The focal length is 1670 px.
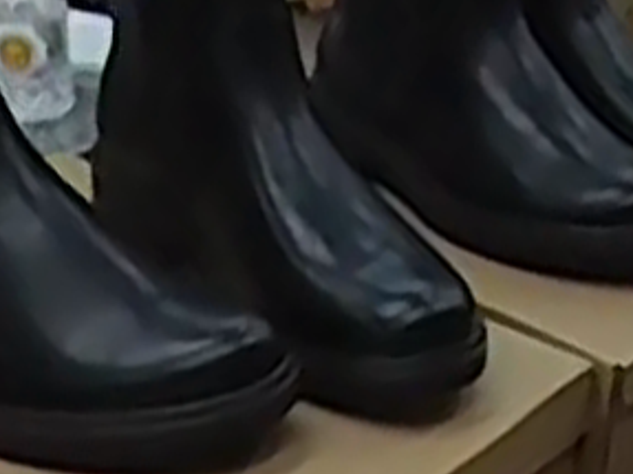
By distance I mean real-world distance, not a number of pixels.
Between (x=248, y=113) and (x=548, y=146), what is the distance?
0.177m

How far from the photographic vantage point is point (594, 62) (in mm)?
884

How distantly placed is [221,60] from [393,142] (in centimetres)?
17.6

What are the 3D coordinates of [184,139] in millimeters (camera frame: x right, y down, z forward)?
(-58, -43, 759)

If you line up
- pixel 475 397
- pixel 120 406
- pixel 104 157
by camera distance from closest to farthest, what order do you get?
pixel 120 406, pixel 475 397, pixel 104 157

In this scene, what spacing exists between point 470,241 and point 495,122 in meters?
0.062

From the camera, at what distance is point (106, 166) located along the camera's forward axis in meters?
0.818

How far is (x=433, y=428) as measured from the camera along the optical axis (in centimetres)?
69.7

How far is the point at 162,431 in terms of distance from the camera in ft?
2.103

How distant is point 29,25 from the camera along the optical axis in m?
1.204

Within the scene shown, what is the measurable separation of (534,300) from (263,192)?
168 millimetres

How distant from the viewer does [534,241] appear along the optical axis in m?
0.807

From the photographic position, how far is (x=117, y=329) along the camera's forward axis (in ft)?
2.162

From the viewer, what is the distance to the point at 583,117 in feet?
2.718

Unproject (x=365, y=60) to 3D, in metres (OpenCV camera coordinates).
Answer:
(0.026, -0.093, 0.885)

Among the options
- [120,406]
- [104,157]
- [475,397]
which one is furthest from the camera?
[104,157]

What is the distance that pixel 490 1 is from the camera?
2.742 ft

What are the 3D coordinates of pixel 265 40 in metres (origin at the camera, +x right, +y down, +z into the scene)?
(-0.022, -0.085, 0.735)

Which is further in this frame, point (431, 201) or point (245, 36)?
point (431, 201)

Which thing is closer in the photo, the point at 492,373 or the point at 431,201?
the point at 492,373

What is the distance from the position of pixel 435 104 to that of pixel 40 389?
294 mm

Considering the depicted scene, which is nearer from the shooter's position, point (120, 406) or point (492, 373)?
point (120, 406)

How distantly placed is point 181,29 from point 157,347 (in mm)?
160
